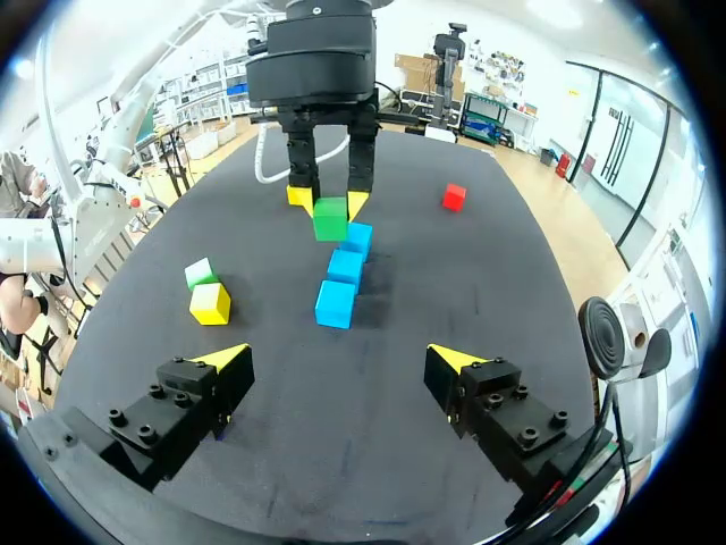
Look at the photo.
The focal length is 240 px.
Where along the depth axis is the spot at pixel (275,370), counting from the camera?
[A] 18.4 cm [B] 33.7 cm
[A] 18.4 cm
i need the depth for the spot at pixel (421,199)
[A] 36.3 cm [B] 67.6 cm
[A] 36.3 cm
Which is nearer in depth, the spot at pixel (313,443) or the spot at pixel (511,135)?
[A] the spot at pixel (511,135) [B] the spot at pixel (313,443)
[B] the spot at pixel (313,443)
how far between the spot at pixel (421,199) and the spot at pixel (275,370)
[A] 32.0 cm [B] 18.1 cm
[A] 32.0 cm
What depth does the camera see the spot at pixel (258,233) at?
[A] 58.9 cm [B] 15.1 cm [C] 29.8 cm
[C] 29.8 cm
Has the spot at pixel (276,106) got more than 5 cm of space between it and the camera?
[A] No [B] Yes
[B] Yes
